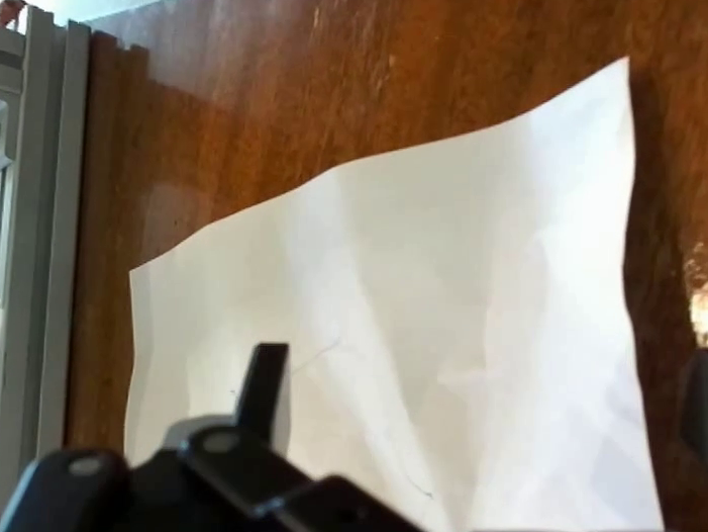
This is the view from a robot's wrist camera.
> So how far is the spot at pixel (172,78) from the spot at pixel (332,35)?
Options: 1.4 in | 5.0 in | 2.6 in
5.0 in
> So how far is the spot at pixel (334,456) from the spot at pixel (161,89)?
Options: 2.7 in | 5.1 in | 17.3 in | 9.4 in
9.4 in
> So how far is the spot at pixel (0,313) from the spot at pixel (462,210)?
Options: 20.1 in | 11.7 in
11.7 in
